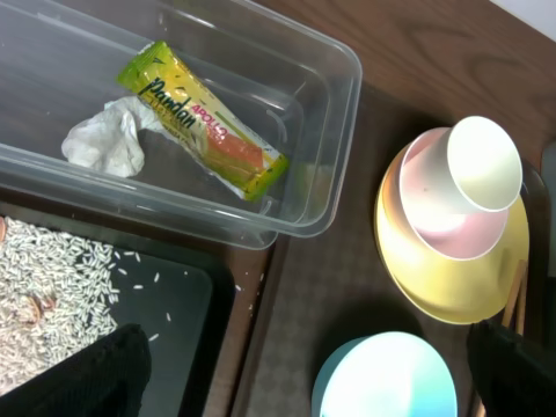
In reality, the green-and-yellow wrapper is 0.043m wide.
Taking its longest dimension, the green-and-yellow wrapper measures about 0.132m.
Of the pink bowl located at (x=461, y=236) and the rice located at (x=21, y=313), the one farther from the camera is the pink bowl.
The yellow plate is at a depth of 0.367m.
